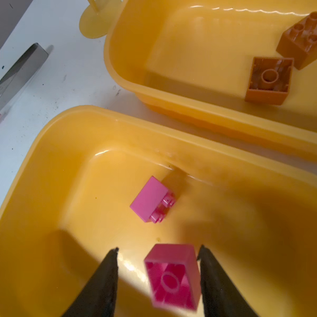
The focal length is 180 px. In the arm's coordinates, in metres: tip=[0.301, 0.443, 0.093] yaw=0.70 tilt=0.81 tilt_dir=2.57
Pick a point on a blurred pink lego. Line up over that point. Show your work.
Blurred pink lego: pixel (171, 275)
Where the gripper would land: (172, 249)
Error right in the picture ≈ 0.001 m
Error up in the picture ≈ -0.015 m
Picture right, in the arm's axes = (cos(yaw), sin(yaw)) = (cos(0.70), sin(0.70)) = (0.765, 0.644)
Picture up, in the arm's axes = (-sin(yaw), cos(yaw)) = (-0.644, 0.765)
Move = error right · picture right + error up · picture up = 0.001 · (0.765, 0.644) + (-0.015) · (-0.644, 0.765) = (0.010, -0.011) m
New position = tip + move = (0.301, 0.443) + (0.010, -0.011) = (0.311, 0.432) m
Distance to move = √(0.010² + (-0.011)²) = 0.015 m
Already lined up (within 0.02 m)? 0.015 < 0.02, so yes
